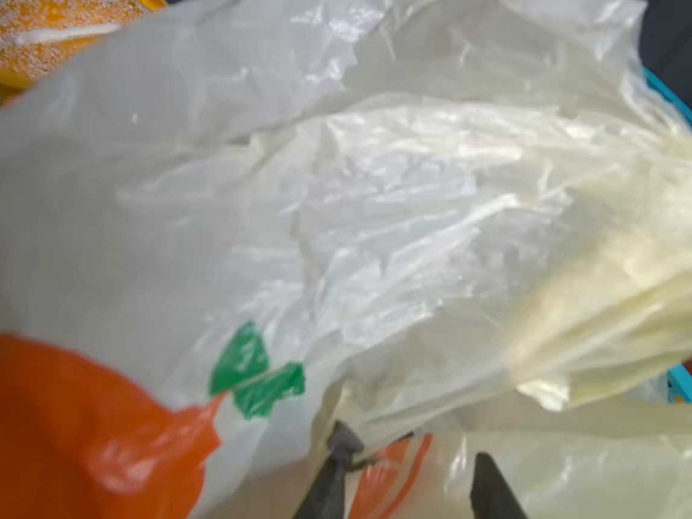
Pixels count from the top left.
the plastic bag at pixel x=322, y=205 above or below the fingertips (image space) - above
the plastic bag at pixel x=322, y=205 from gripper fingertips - 62 millimetres
